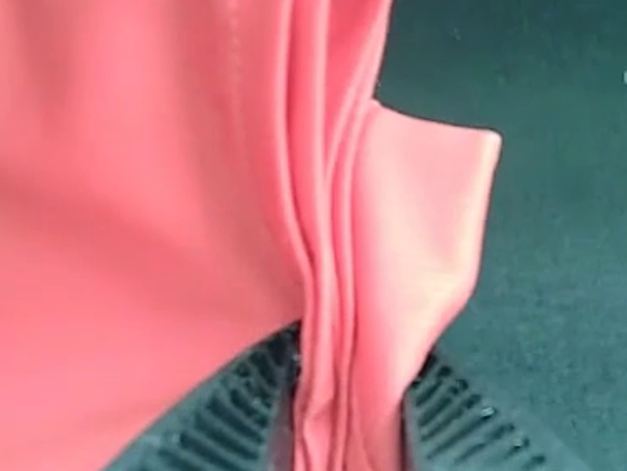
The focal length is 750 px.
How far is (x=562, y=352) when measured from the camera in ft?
0.639

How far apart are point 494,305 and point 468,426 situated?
100 millimetres

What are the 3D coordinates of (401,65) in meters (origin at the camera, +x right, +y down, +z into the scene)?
(0.024, -0.047, 0.206)

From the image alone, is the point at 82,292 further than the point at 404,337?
Yes

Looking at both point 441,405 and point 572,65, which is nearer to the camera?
point 441,405

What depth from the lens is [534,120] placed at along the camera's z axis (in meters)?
0.207

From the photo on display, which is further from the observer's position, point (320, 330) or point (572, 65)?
point (572, 65)

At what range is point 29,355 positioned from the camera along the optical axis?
0.162 m

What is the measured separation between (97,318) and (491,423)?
0.091 meters

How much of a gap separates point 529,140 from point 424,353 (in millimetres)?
109

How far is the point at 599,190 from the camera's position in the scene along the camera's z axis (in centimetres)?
20.4

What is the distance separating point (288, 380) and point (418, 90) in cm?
11.5

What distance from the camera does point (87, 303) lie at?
0.161 metres

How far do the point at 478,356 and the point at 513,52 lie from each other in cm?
8.7

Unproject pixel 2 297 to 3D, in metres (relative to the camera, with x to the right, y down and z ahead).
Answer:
(-0.064, 0.013, 0.165)

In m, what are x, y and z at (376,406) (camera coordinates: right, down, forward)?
(0.009, 0.025, 0.112)

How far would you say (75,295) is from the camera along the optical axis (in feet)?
0.530

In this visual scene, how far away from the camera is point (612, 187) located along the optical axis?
0.673 feet

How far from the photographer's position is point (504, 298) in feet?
0.645

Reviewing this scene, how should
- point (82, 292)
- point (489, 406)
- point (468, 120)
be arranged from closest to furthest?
point (489, 406) < point (82, 292) < point (468, 120)

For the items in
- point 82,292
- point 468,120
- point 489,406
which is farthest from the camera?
point 468,120

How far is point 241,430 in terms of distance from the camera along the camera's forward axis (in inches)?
3.99

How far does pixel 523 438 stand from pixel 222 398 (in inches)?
1.60
